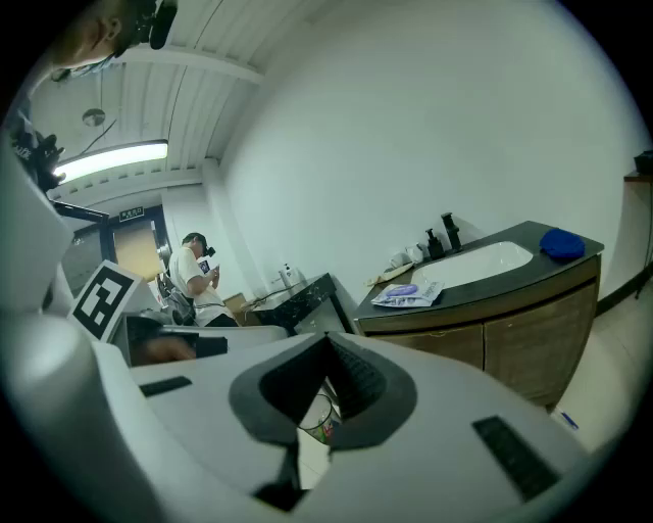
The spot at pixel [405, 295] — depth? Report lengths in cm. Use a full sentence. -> Relative to the camera, the spot at pixel [405, 295] sits at a depth of 43.0 cm.
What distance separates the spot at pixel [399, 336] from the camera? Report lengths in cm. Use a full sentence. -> From the lens, the spot at pixel [399, 336] is about 43.0 cm away.
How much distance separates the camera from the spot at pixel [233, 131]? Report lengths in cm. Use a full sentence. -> The camera sees the spot at pixel [233, 131] at a depth of 134.6 cm.
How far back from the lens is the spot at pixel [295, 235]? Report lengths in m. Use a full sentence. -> Seen from the camera, the spot at pixel [295, 235] lies at a depth of 1.226 m.
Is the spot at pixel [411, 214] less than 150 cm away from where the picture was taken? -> Yes.
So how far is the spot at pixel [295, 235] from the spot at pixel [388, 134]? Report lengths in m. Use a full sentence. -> The actual distance between the spot at pixel [295, 235] and the spot at pixel [388, 134] is close to 0.941 m.
